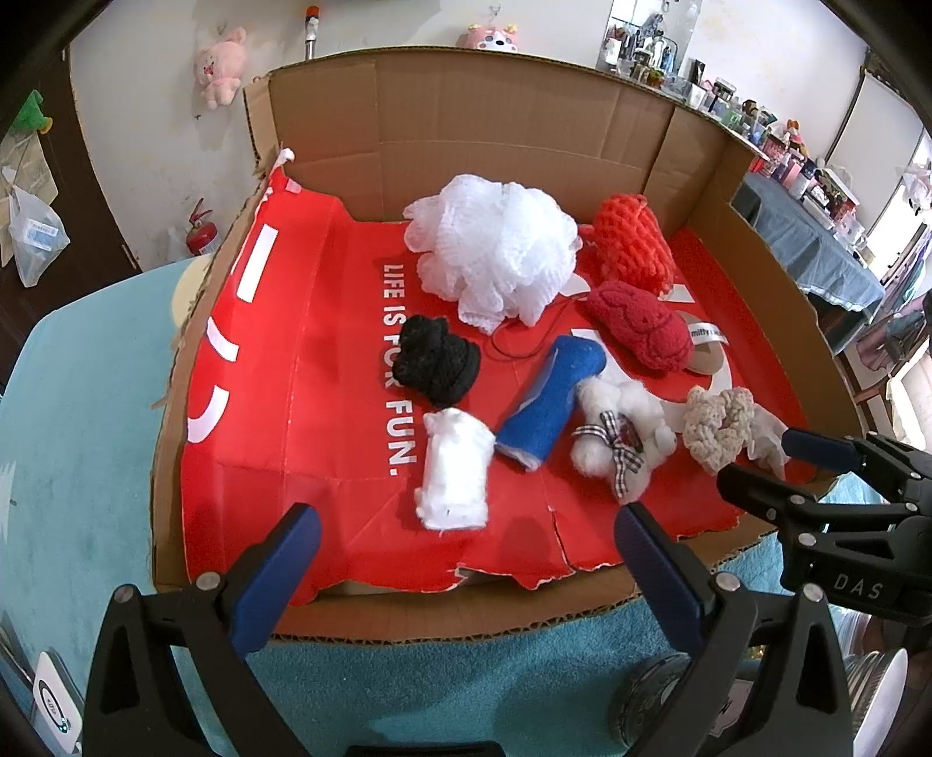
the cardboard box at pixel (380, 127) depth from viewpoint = 176 mm.
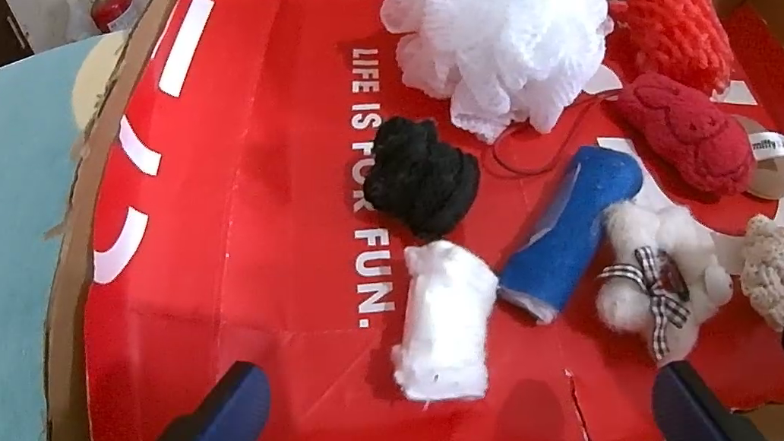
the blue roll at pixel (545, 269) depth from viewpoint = 156 mm.
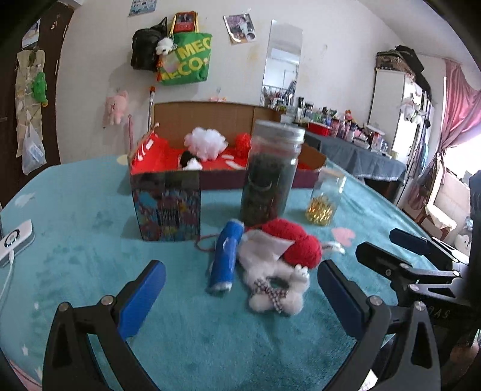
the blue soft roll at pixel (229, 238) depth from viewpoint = 175 mm.
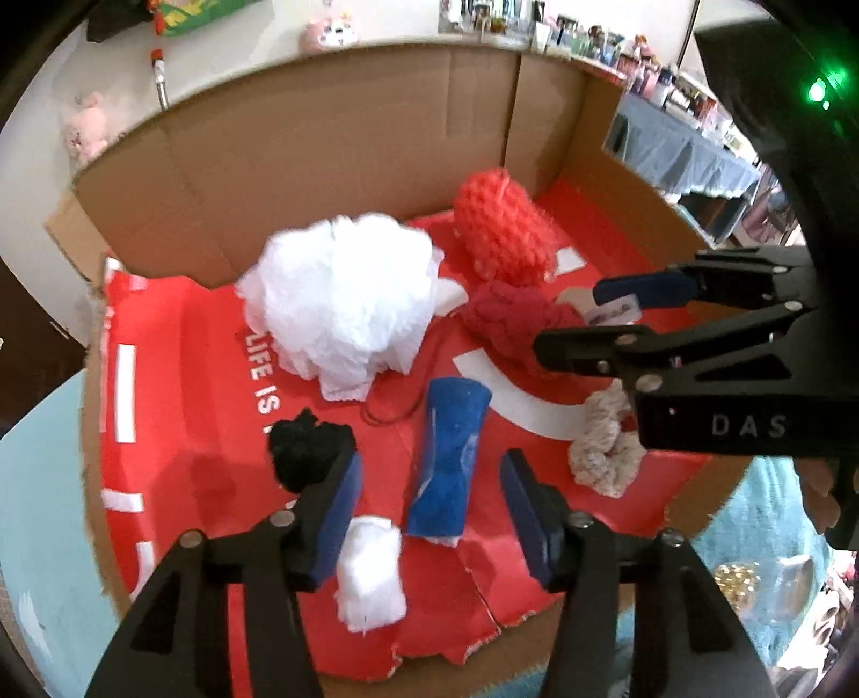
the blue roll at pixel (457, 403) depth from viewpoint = 147 mm.
